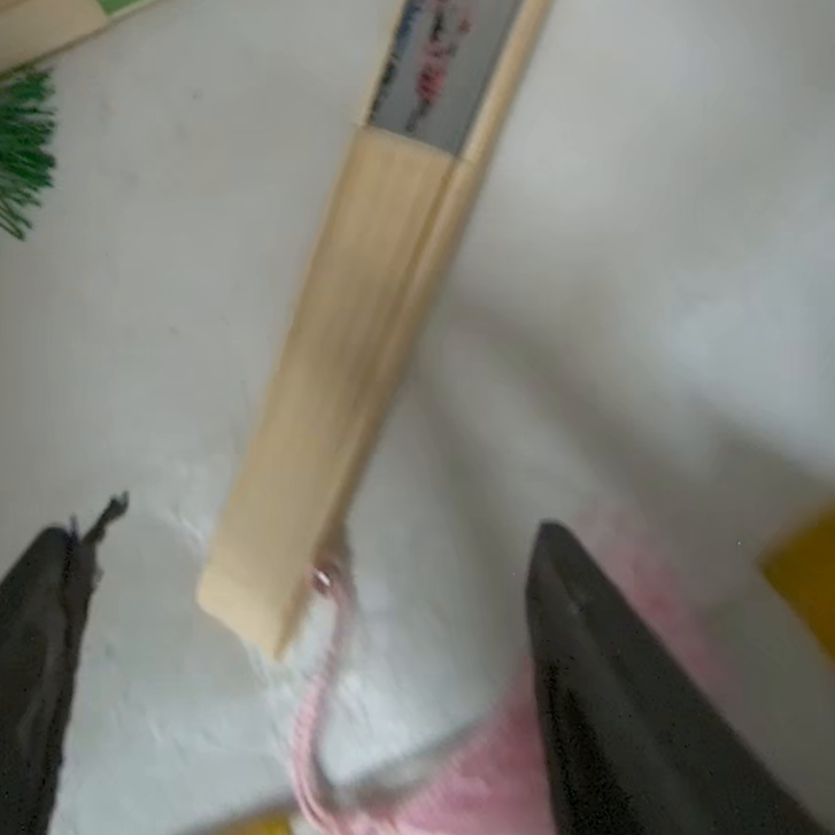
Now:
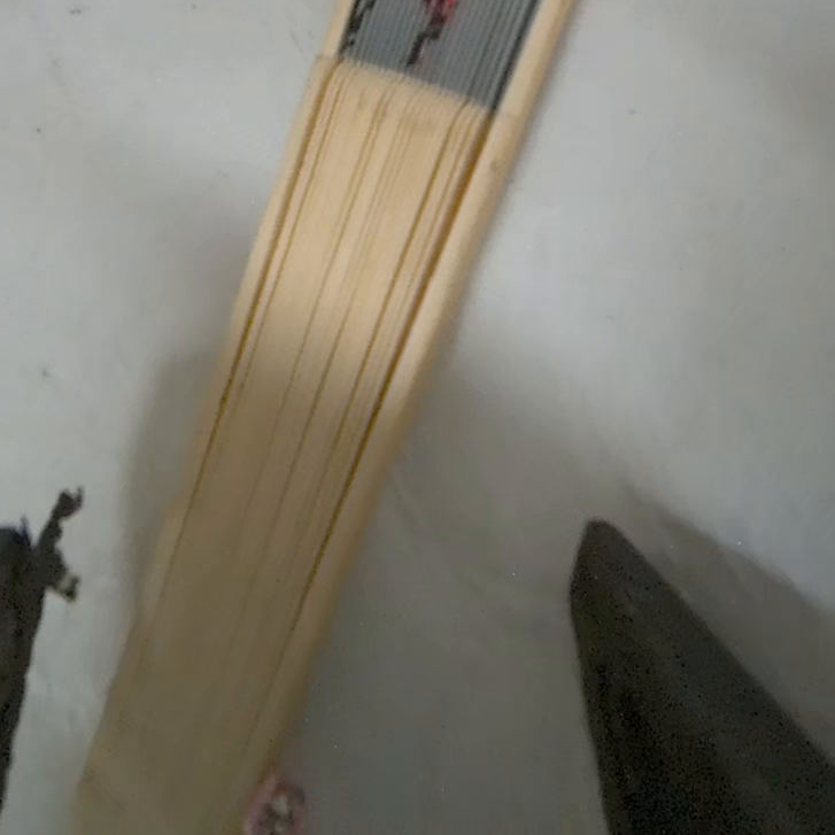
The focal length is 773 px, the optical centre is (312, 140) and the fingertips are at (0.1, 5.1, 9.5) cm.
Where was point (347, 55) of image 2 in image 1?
[370, 125]
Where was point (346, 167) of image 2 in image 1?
[367, 194]
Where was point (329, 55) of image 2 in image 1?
[359, 125]
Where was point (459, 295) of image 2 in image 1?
[439, 271]
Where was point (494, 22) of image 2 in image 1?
[460, 105]
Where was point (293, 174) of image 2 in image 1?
[335, 199]
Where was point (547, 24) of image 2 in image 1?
[492, 106]
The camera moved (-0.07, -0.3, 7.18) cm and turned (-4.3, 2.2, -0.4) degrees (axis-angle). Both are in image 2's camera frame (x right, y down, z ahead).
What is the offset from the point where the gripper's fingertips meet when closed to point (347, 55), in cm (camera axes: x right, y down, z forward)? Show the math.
Match in image 1: (370, 125)
Lens distortion: small, but non-square pixels can throw off triangulation
Depth ≈ 11.8 cm
Right of the camera = (x - centre x) × depth / focal length = (347 - 312) × 11.8 / 773 = 0.5 cm
Down from the camera = (y - centre y) × depth / focal length = (55 - 140) × 11.8 / 773 = -1.3 cm
From the fingertips = (right, down, depth) - fingertips = (0.5, -1.3, 11.8) - (0.1, 5.1, 9.5) = (0.4, -6.4, 2.3) cm
Between the fingers? no
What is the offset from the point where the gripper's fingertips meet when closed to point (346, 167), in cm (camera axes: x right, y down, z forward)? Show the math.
Match in image 1: (367, 194)
Lens distortion: small, but non-square pixels can throw off triangulation
Depth ≈ 11.6 cm
Right of the camera = (x - centre x) × depth / focal length = (346 - 312) × 11.6 / 773 = 0.5 cm
Down from the camera = (y - centre y) × depth / focal length = (167 - 140) × 11.6 / 773 = 0.4 cm
From the fingertips = (right, down, depth) - fingertips = (0.5, 0.4, 11.6) - (0.1, 5.1, 9.5) = (0.4, -4.7, 2.1) cm
Between the fingers? no
